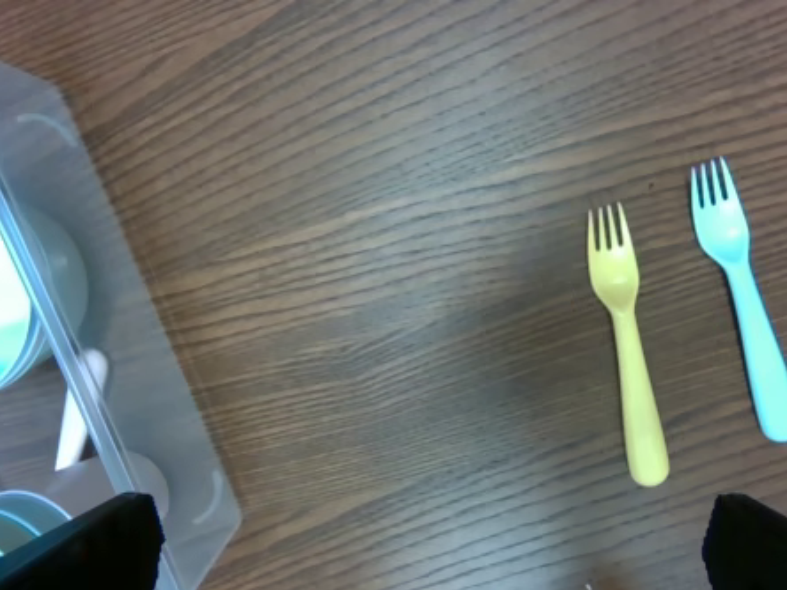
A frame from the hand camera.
**to avoid bumping into the yellow fork at x=612, y=259, should the gripper go left or right? Format: JSON**
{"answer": "left"}

**left or right: gripper position relative to the pale blue fork at x=718, y=211 in the image? Format: JSON**
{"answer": "left"}

**Would 4 in of travel straight ahead put the fingertips further forward than the yellow fork at x=612, y=259? Format: JSON**
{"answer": false}

